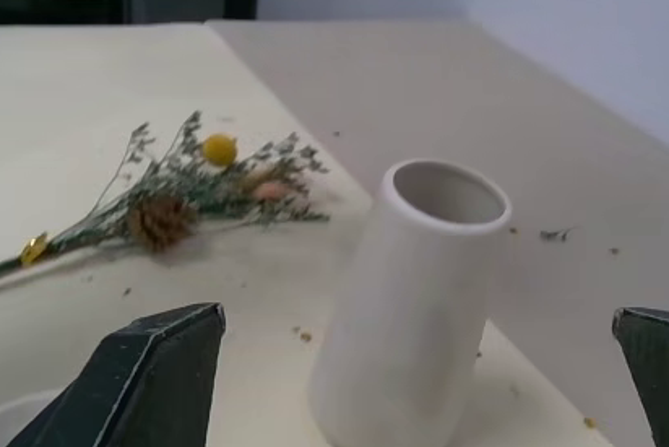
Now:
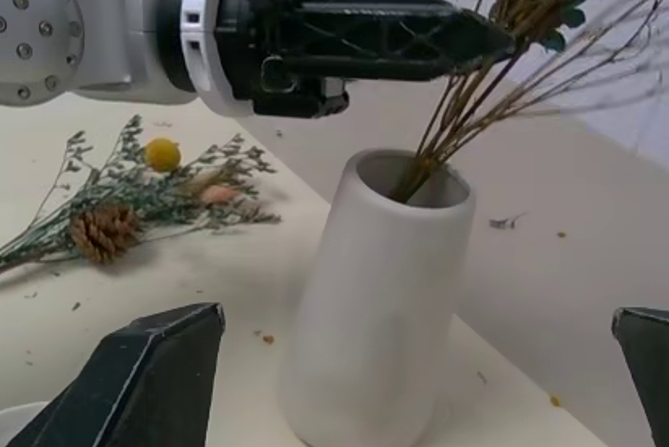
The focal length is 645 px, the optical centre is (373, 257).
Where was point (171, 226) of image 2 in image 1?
[223, 220]
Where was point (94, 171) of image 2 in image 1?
[154, 163]
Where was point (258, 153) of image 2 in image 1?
[312, 152]
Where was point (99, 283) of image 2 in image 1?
[151, 271]
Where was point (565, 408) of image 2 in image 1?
[599, 430]
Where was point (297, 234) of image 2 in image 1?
[344, 235]
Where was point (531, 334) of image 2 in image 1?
[571, 349]
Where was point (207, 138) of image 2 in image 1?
[266, 133]
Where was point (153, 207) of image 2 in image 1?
[206, 201]
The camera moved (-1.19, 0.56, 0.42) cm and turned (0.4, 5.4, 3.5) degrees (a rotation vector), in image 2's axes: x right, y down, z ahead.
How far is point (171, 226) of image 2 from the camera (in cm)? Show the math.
Match in image 1: (223, 220)
Lens distortion: small
With the camera's turn undone = (223, 220) rotated by (-0.4, -5.4, -3.5) degrees = (155, 235)
Shift in x = 155 - 171 = -16 px
Pixels from centre = 155 - 373 = -218 px
Depth = (focal length * move right - pixels from centre * move ahead) / shift = (645 * (-1.19) - (-218) * 0.42) / (-16) = (-767.55 - (-91.56)) / (-16) = -675.99 / (-16) = 42.2 cm
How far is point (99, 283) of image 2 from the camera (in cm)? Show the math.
Match in image 1: (151, 271)
Lens distortion: small
With the camera's turn undone = (151, 271) rotated by (-0.4, -5.4, -3.5) degrees = (82, 292)
Shift in x = 82 - 99 = -17 px
Pixels from centre = 82 - 373 = -291 px
Depth = (focal length * move right - pixels from centre * move ahead) / shift = (645 * (-1.19) - (-291) * 0.42) / (-17) = (-767.55 - (-122.22)) / (-17) = -645.33 / (-17) = 38.0 cm
